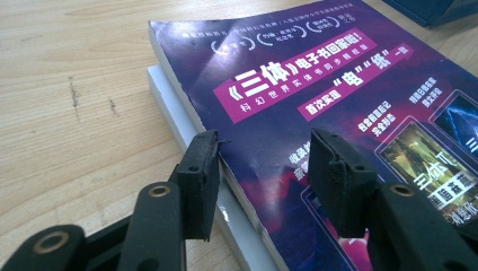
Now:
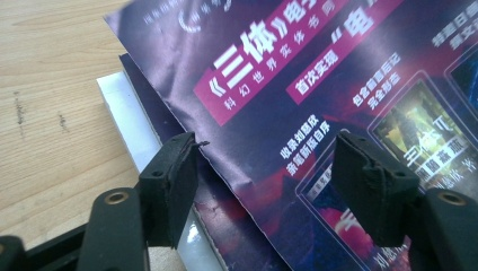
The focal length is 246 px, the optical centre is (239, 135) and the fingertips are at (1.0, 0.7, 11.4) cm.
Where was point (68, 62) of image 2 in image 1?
[116, 51]
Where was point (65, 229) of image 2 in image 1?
[120, 207]
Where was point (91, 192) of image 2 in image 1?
[142, 174]
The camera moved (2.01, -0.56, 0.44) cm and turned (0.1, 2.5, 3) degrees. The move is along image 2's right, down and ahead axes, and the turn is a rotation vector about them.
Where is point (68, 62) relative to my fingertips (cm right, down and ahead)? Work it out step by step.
Same point in image 1: (116, 51)
Lens distortion: small
Corrected for the turn = (116, 51) rotated by (-0.1, -2.5, -3) degrees = (98, 56)
Parallax in x = 98 − 68 = 30 px
Pixels from centre = 98 − 239 = -141 px
Depth = (focal length × move right − pixels from centre × move ahead) / parallax = (246 × 2.01 − (-141) × 0.44) / 30 = (494.46 − (-62.04)) / 30 = 556.5 / 30 = 18.6 cm
Right of the camera ≈ -13.2 cm
Down from the camera ≈ -5.6 cm
From the fingertips = (right, down, depth) − fingertips = (-13.2, -5.6, 18.6) − (1.0, 0.7, 11.4) = (-14.2, -6.3, 7.2) cm
If I closed now, would that point be between the fingertips? no
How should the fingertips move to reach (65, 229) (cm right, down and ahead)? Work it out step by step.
Same point in image 1: (120, 207)
Lens distortion: small
Corrected for the turn = (120, 207) rotated by (-0.1, -2.5, -3) degrees = (110, 216)
Parallax in x = 110 − 65 = 45 px
Pixels from centre = 110 − 239 = -129 px
Depth = (focal length × move right − pixels from centre × move ahead) / parallax = (246 × 2.01 − (-129) × 0.44) / 45 = (494.46 − (-56.76)) / 45 = 551.22 / 45 = 12.2 cm
Right of the camera = (x − centre x) × depth / focal length = (65 − 239) × 12.2 / 246 = -8.6 cm
Down from the camera = (y − centre y) × depth / focal length = (229 − 135) × 12.2 / 246 = 4.7 cm
From the fingertips = (right, down, depth) − fingertips = (-8.6, 4.7, 12.2) − (1.0, 0.7, 11.4) = (-9.6, 4.0, 0.8) cm
If I closed now, would that point be between the fingertips? no
